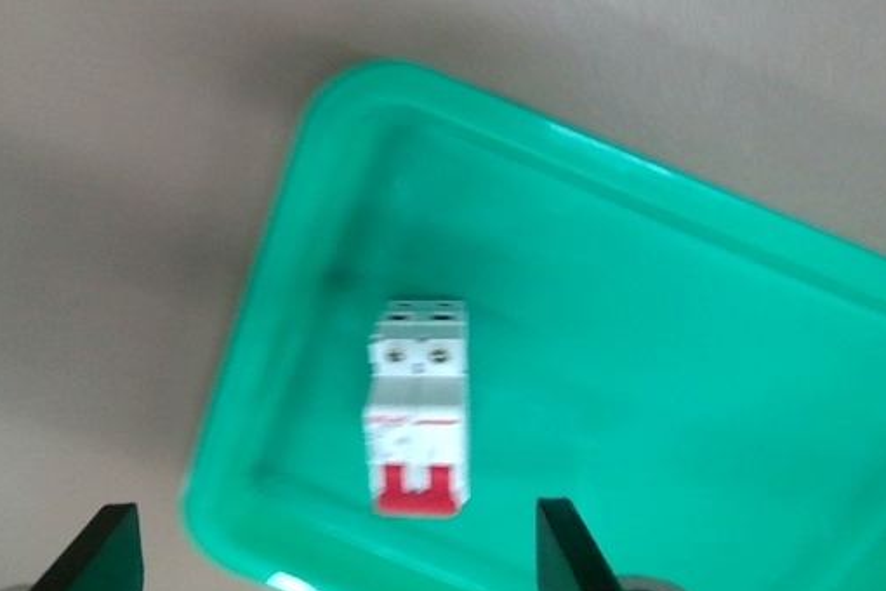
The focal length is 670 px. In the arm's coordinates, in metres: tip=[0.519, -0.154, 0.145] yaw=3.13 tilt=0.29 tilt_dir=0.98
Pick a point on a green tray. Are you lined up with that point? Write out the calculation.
Green tray: at (704, 369)
Spot straight below the gripper: (399, 314)
Error right in the image: about 0.130 m
Error up in the image: about -0.032 m
Image right, in the arm's axes = (cos(yaw), sin(yaw)) = (cos(3.13), sin(3.13)) = (-1.000, 0.012)
Image up, in the arm's axes = (-sin(yaw), cos(yaw)) = (-0.012, -1.000)
Move = error right * image right + error up * image up = 0.130 * (-1.000, 0.012) + (-0.032) * (-0.012, -1.000) = (-0.130, 0.034) m
Goal = tip + move = (0.519, -0.154) + (-0.130, 0.034) = (0.389, -0.120) m
Length of the move = sqrt((-0.130)^2 + 0.034^2) = 0.134 m
Lined up (within 0.02 m)? 0.134 >= 0.02, so no
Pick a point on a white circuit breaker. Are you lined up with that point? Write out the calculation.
White circuit breaker: at (416, 416)
Spot straight below the gripper: (399, 314)
Error right in the image: about 0.010 m
Error up in the image: about -0.024 m
Image right, in the arm's axes = (cos(yaw), sin(yaw)) = (cos(3.13), sin(3.13)) = (-1.000, 0.012)
Image up, in the arm's axes = (-sin(yaw), cos(yaw)) = (-0.012, -1.000)
Move = error right * image right + error up * image up = 0.010 * (-1.000, 0.012) + (-0.024) * (-0.012, -1.000) = (-0.010, 0.024) m
Goal = tip + move = (0.519, -0.154) + (-0.010, 0.024) = (0.509, -0.130) m
Length of the move = sqrt((-0.010)^2 + 0.024^2) = 0.026 m
Lined up (within 0.02 m)? 0.026 >= 0.02, so no
